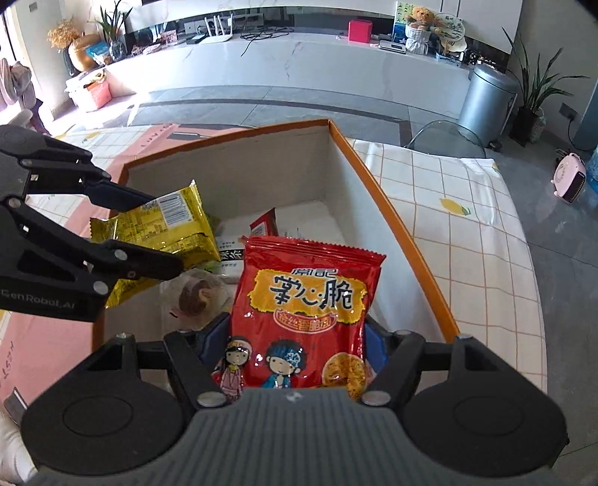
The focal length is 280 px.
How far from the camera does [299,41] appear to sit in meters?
1.200

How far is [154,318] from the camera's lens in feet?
0.791

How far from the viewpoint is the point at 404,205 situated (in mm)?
343

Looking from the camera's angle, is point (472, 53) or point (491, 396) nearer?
point (491, 396)

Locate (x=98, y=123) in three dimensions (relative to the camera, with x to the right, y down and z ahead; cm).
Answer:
(-140.5, -91.4, 147.3)

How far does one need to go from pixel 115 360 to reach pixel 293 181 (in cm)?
26.7

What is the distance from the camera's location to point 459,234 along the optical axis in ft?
1.036

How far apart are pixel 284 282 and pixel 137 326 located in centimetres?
15.5

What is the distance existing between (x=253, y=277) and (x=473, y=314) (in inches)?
9.83

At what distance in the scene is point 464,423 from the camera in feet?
0.140

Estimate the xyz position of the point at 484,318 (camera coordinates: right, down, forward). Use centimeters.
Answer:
(20.8, 7.4, 25.1)

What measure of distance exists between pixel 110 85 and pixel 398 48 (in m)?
2.127

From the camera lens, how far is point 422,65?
1115mm

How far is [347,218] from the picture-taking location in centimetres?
27.7

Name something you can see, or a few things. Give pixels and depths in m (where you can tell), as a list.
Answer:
- orange-rimmed cardboard box (392, 213)
- metal bin (486, 100): 0.965 m
- checked tablecloth (467, 224): 0.325 m
- clear-wrapped brown pastry (194, 295)
- red packet (265, 224): 0.305 m
- red snack bag (307, 306): 0.128 m

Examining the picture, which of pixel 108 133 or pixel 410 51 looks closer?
pixel 108 133

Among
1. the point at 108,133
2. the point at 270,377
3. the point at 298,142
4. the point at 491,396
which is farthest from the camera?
the point at 108,133

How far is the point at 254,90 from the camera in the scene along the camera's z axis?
4.755 feet
